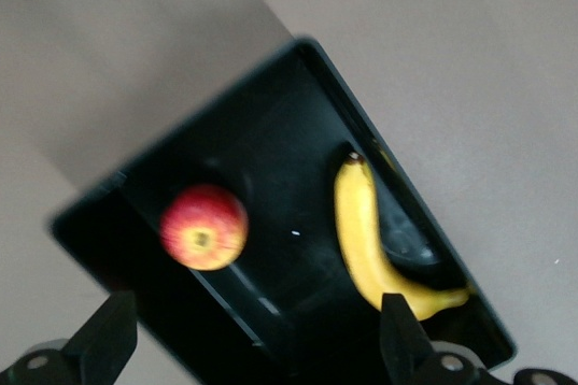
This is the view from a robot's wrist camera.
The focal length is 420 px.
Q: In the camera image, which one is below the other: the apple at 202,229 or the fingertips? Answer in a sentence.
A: In the camera image, the fingertips are below the apple at 202,229.
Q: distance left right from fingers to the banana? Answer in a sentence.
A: Compared with the fingertips, the banana sits off to the side by 93mm right.
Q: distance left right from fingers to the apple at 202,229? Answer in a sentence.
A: Compared with the fingertips, the apple at 202,229 sits off to the side by 58mm left.
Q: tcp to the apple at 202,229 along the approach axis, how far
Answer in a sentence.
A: Only counting the approach direction, the apple at 202,229 is forward of the fingertip plane by 181mm.
